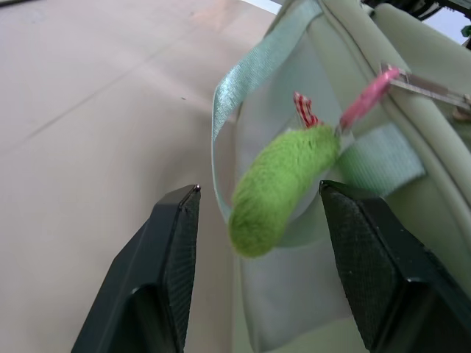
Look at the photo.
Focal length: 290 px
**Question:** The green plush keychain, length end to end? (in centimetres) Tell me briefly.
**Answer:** Measured along its longest side, the green plush keychain is about 4.8 centimetres.

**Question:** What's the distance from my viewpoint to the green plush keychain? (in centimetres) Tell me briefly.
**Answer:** From where the picture was taken, the green plush keychain is about 8.2 centimetres away.

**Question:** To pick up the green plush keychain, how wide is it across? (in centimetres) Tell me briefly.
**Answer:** The true width of the green plush keychain is 1.9 centimetres.

